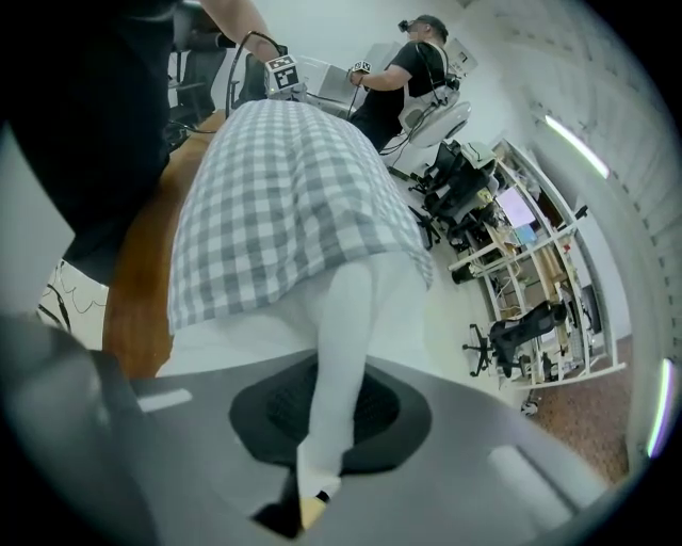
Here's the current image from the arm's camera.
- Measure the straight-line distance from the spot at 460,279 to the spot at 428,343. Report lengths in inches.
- 41.2 inches
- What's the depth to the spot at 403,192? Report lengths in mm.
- 2321 millimetres
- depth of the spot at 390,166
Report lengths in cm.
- 245.2 centimetres
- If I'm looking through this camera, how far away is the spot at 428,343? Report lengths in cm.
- 133.7 centimetres
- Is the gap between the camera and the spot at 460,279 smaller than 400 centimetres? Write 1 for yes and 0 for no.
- 1
